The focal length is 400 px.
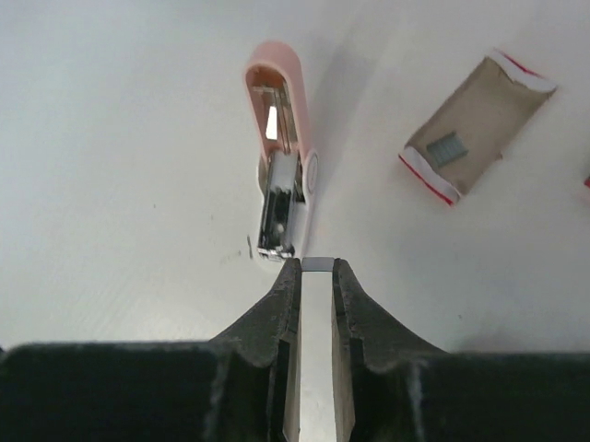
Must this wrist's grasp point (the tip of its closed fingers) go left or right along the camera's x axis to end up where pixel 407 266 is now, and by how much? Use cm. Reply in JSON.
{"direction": "right", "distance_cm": 4.9}

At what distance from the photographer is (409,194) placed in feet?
0.670

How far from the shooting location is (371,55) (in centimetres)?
22.2

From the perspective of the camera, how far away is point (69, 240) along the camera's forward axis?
0.249 metres

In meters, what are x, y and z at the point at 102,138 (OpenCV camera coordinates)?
(-0.120, -0.052, 0.256)

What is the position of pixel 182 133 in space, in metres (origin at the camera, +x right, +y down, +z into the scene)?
(-0.067, -0.053, 0.243)

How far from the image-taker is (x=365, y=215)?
20.8 centimetres

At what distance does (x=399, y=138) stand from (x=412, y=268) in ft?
0.229

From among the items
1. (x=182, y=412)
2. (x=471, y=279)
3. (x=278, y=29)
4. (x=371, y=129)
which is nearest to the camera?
(x=182, y=412)

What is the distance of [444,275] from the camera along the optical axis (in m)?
0.194

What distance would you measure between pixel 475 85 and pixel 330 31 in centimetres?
8.9

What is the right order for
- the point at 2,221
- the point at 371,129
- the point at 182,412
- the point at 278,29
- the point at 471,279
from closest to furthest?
the point at 182,412 → the point at 471,279 → the point at 371,129 → the point at 278,29 → the point at 2,221

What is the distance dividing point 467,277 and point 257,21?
0.632ft

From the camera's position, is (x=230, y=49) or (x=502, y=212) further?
(x=230, y=49)

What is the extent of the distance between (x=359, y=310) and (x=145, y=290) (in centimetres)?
17.2

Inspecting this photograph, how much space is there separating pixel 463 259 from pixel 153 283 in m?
0.170

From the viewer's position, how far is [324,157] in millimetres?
219

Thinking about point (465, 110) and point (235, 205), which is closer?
point (465, 110)

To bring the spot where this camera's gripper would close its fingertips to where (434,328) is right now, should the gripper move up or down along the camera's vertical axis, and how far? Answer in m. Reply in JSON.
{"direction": "down", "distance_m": 0.036}

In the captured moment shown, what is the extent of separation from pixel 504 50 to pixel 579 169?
0.245 feet

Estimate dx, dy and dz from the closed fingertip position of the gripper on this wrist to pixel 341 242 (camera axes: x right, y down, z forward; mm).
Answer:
(16, -6, 60)

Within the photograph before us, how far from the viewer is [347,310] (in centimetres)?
9.3

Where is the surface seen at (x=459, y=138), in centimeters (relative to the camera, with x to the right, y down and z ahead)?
(8.5, -4.3, 19.9)

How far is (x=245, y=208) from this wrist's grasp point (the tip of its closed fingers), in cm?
8.8

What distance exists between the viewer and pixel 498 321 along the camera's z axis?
0.184 m

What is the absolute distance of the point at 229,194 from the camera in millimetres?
229

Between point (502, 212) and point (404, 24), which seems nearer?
point (502, 212)
